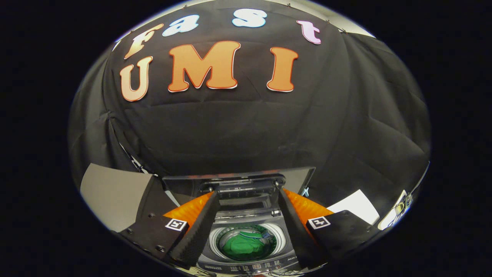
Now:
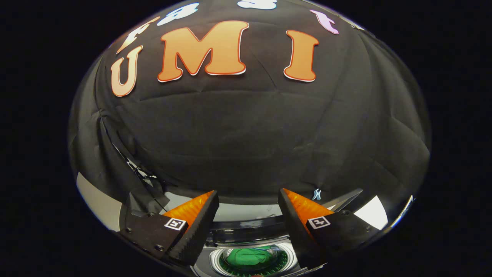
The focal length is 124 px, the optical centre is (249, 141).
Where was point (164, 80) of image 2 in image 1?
[174, 91]
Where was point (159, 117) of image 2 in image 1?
[166, 121]
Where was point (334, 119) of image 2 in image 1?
[312, 122]
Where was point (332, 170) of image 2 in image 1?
[316, 167]
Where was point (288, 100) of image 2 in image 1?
[270, 108]
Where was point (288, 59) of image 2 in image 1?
[271, 74]
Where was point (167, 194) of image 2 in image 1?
[166, 192]
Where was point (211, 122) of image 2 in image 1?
[210, 125]
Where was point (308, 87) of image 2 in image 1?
[288, 97]
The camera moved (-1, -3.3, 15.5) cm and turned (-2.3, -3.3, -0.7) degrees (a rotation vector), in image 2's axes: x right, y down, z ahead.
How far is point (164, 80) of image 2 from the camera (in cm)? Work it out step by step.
In image 1: (174, 91)
Lens distortion: too large to triangulate
Estimated depth ≈ 38.5 cm
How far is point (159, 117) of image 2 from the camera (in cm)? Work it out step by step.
In image 1: (166, 121)
Lens distortion: too large to triangulate
Estimated depth ≈ 48.6 cm
